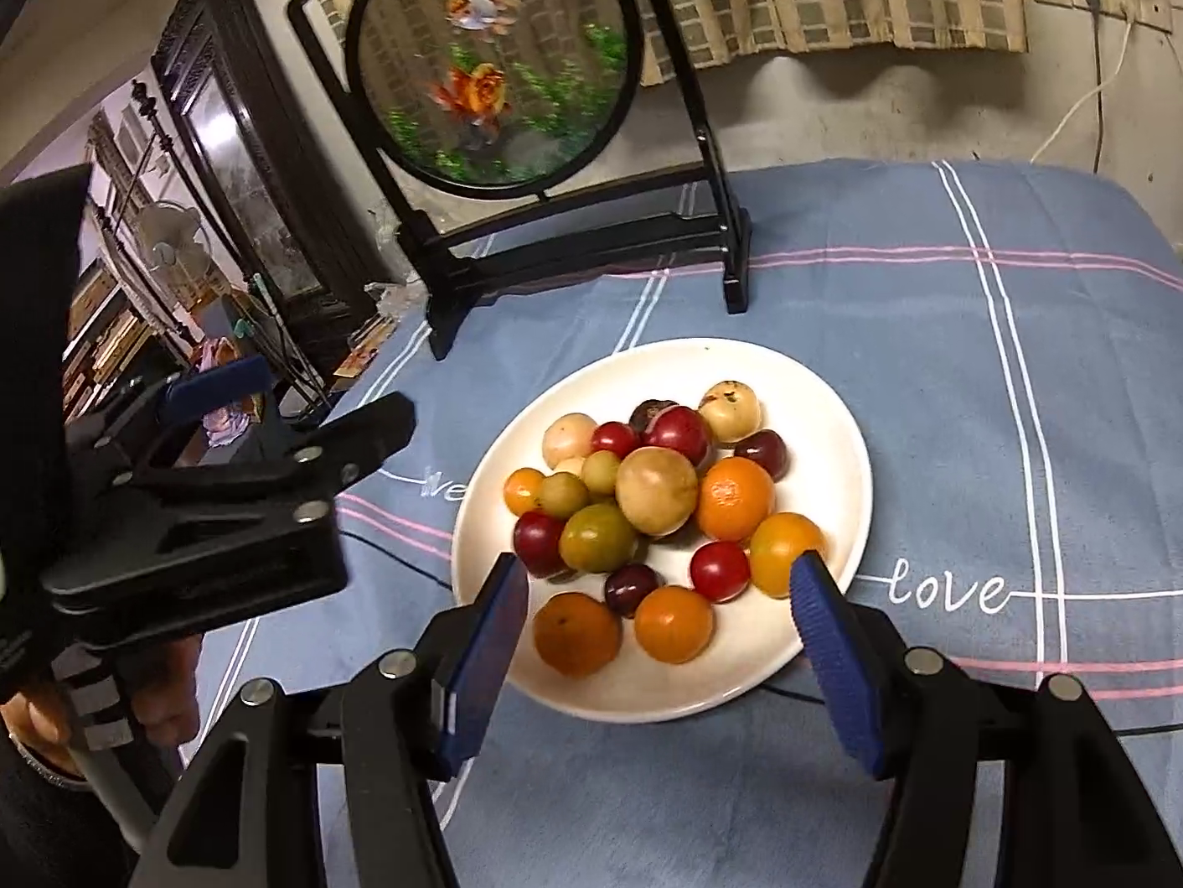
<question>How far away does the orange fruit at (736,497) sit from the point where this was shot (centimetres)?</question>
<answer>25.8</answer>
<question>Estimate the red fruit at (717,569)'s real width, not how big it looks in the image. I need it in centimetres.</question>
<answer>3.0</answer>
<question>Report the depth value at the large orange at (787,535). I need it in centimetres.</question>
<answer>23.8</answer>
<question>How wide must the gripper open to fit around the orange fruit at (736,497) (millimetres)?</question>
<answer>39</answer>
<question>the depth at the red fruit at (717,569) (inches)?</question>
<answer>9.8</answer>
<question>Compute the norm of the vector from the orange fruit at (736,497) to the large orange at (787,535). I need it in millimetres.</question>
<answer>34</answer>
